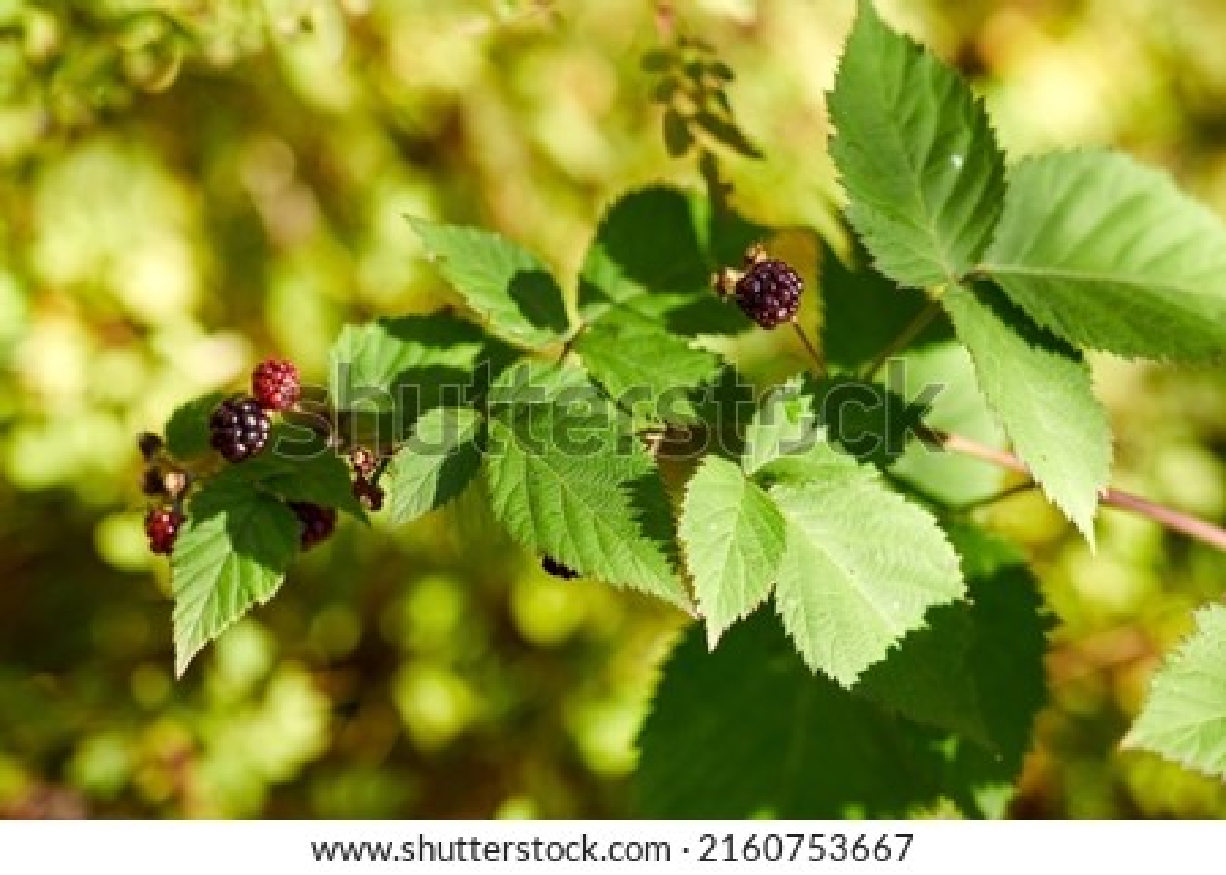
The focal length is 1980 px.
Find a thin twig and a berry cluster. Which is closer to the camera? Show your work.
Thin twig: pixel (903, 339), depth ≈ 38.1 cm
Berry cluster: pixel (241, 445), depth ≈ 34.4 cm
Depths: 34.4 < 38.1
Closer to the camera: berry cluster
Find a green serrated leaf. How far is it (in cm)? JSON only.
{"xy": [788, 742], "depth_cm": 42.0}
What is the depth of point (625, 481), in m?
0.327
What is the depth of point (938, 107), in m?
0.367
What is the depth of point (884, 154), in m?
0.364
